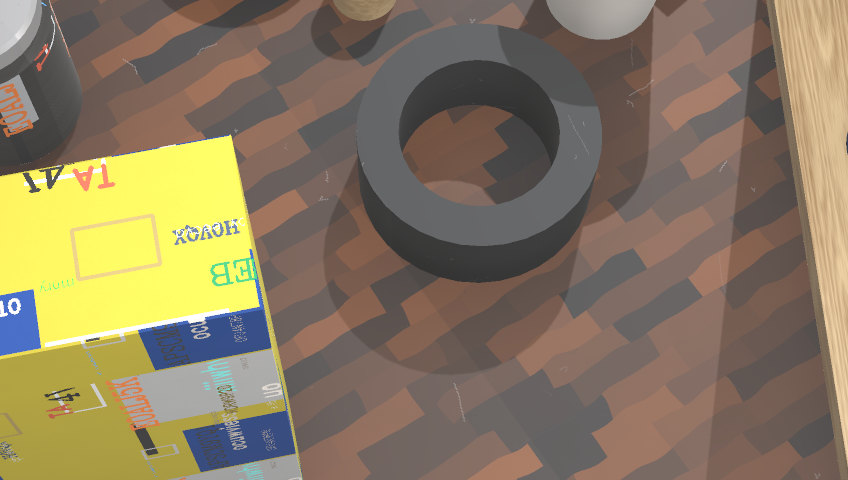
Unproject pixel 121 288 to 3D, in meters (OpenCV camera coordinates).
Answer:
(-0.094, 0.015, 0.530)

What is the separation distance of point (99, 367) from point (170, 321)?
0.04m

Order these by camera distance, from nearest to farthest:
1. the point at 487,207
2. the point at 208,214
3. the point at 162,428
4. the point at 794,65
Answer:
the point at 208,214, the point at 162,428, the point at 487,207, the point at 794,65

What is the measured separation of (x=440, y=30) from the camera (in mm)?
826

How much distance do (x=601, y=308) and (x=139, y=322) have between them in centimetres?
34.5

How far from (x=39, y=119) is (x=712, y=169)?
1.080 ft

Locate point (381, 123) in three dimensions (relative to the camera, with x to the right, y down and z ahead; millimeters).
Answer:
(-20, -55, 807)

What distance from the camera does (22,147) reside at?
0.83 metres

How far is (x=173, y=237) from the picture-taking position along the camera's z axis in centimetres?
53.6

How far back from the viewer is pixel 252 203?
0.84 metres

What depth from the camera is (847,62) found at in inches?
33.81

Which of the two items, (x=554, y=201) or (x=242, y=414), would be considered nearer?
(x=242, y=414)

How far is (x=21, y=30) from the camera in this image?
2.484 feet

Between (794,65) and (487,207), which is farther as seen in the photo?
(794,65)

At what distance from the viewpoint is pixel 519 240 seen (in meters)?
0.79

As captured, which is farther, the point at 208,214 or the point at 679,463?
the point at 679,463

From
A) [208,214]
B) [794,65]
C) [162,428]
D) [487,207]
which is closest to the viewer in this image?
[208,214]

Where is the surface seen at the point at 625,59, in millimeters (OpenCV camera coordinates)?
(103, -92, 875)

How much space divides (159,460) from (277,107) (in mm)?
256

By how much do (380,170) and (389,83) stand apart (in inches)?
1.79

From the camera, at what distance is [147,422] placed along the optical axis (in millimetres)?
610

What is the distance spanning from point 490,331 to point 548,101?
11.3 centimetres

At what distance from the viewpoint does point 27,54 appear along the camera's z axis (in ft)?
2.53
